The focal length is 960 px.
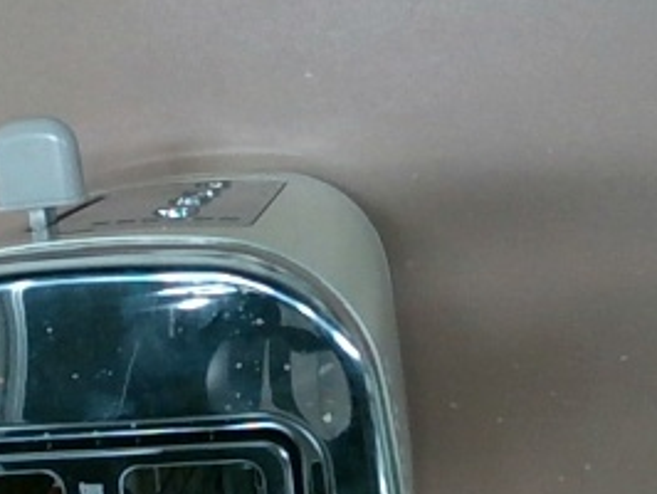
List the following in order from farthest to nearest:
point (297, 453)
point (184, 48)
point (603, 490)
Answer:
1. point (603, 490)
2. point (184, 48)
3. point (297, 453)

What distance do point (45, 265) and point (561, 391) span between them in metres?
0.257

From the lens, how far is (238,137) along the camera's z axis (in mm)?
406

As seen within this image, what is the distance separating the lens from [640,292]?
41.0 cm

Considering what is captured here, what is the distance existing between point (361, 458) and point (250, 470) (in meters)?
0.033

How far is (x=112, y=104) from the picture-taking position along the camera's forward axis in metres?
0.406

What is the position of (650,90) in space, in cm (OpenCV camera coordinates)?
(13.1, -6.4, 39.4)

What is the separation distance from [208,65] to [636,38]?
0.578 ft

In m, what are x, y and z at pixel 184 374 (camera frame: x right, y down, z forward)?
(-0.035, 0.031, 0.234)

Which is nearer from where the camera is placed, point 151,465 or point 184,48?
point 151,465

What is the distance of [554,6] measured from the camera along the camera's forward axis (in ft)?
1.278

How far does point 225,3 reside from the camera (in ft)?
1.297

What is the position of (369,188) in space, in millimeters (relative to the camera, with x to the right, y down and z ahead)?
(17, -25, 408)

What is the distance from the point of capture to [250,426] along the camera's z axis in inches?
9.29

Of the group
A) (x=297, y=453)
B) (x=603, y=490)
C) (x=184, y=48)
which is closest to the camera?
(x=297, y=453)

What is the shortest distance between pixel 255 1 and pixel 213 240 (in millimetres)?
186

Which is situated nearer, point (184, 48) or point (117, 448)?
point (117, 448)

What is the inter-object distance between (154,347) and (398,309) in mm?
197

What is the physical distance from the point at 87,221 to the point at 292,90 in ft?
0.490

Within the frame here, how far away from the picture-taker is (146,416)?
0.774ft

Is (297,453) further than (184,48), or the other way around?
(184,48)

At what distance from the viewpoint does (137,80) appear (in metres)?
0.403

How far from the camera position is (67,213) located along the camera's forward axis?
29.4cm
